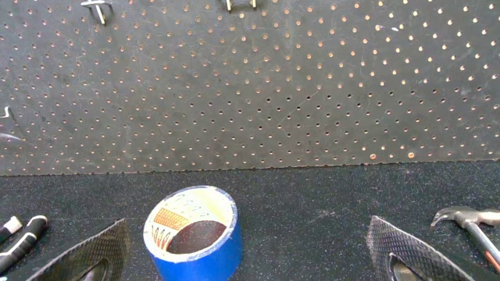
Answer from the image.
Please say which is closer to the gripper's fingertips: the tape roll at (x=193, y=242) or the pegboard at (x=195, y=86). tape roll
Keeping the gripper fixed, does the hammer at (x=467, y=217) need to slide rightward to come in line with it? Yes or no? No.
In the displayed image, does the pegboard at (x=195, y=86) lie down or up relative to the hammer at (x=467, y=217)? up
